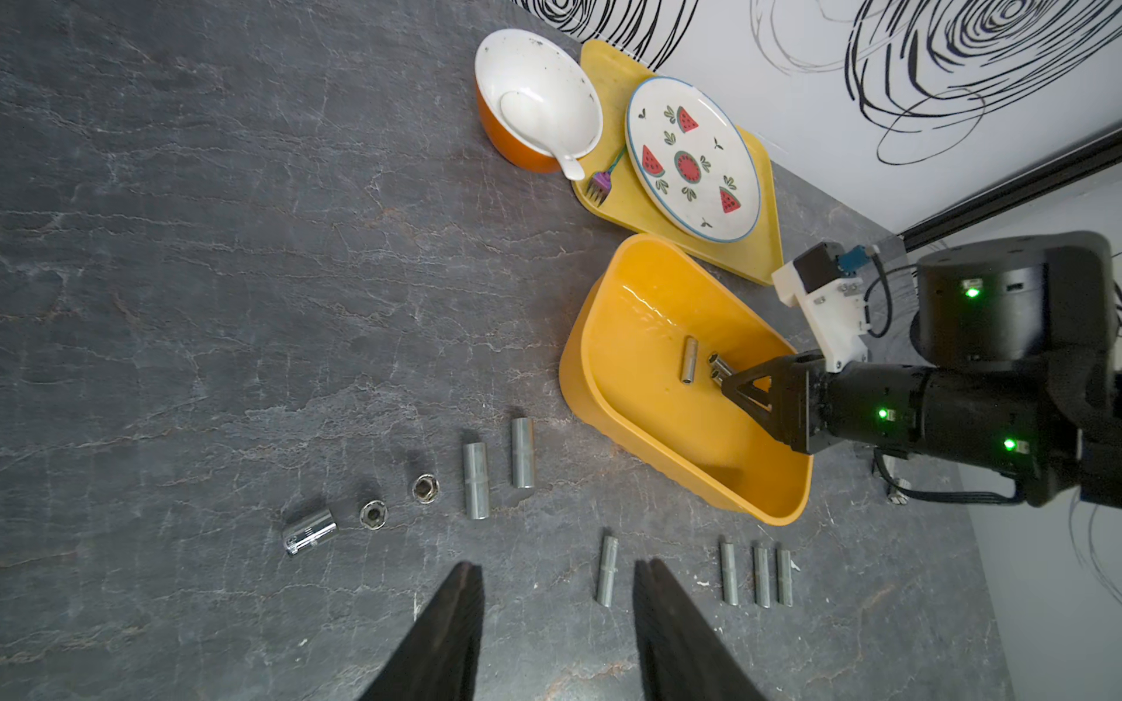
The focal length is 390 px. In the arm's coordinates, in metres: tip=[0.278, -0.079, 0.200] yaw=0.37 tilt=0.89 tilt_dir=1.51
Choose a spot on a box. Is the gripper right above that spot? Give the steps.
Box: pixel (637, 315)
Spot straight below the gripper: (424, 524)
Gap right in the picture ≈ 0.183 m
Gap up in the picture ≈ 0.171 m
Picture right, in the arm's axes = (cos(yaw), sin(yaw)) = (cos(0.37), sin(0.37)) = (0.932, 0.362)
Picture up, in the arm's axes = (-sin(yaw), cos(yaw)) = (-0.362, 0.932)
Move = gap right × picture right + gap up × picture up = 0.183 × (0.932, 0.362) + 0.171 × (-0.362, 0.932) = (0.109, 0.226) m
Target = tip + move = (0.278, -0.079) + (0.109, 0.226) = (0.387, 0.147) m
Length of the move = √(0.109² + 0.226²) = 0.251 m
Lined up (within 0.02 m)? 0.251 ≥ 0.02, so no
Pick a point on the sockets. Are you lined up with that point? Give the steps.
Sockets: pixel (688, 359)
Spot straight below the gripper: (424, 524)
Gap right in the picture ≈ 0.238 m
Gap up in the picture ≈ 0.135 m
Picture right, in the arm's axes = (cos(yaw), sin(yaw)) = (cos(0.37), sin(0.37)) = (0.932, 0.362)
Picture up, in the arm's axes = (-sin(yaw), cos(yaw)) = (-0.362, 0.932)
Move = gap right × picture right + gap up × picture up = 0.238 × (0.932, 0.362) + 0.135 × (-0.362, 0.932) = (0.173, 0.212) m
Target = tip + move = (0.278, -0.079) + (0.173, 0.212) = (0.451, 0.133) m
Length of the move = √(0.173² + 0.212²) = 0.274 m
Lined up (within 0.02 m)? 0.274 ≥ 0.02, so no
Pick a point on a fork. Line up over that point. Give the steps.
Fork: pixel (601, 184)
Spot straight below the gripper: (424, 524)
Gap right in the picture ≈ 0.143 m
Gap up in the picture ≈ 0.297 m
Picture right, in the arm's axes = (cos(yaw), sin(yaw)) = (cos(0.37), sin(0.37)) = (0.932, 0.362)
Picture up, in the arm's axes = (-sin(yaw), cos(yaw)) = (-0.362, 0.932)
Move = gap right × picture right + gap up × picture up = 0.143 × (0.932, 0.362) + 0.297 × (-0.362, 0.932) = (0.026, 0.329) m
Target = tip + move = (0.278, -0.079) + (0.026, 0.329) = (0.304, 0.250) m
Length of the move = √(0.026² + 0.329²) = 0.330 m
Already lined up (within 0.02 m)? 0.330 ≥ 0.02, so no
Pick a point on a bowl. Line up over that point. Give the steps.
Bowl: pixel (546, 68)
Spot straight below the gripper: (424, 524)
Gap right in the picture ≈ 0.065 m
Gap up in the picture ≈ 0.364 m
Picture right, in the arm's axes = (cos(yaw), sin(yaw)) = (cos(0.37), sin(0.37)) = (0.932, 0.362)
Picture up, in the arm's axes = (-sin(yaw), cos(yaw)) = (-0.362, 0.932)
Move = gap right × picture right + gap up × picture up = 0.065 × (0.932, 0.362) + 0.364 × (-0.362, 0.932) = (-0.071, 0.363) m
Target = tip + move = (0.278, -0.079) + (-0.071, 0.363) = (0.207, 0.284) m
Length of the move = √((-0.071)² + 0.363²) = 0.370 m
Already lined up (within 0.02 m)? 0.370 ≥ 0.02, so no
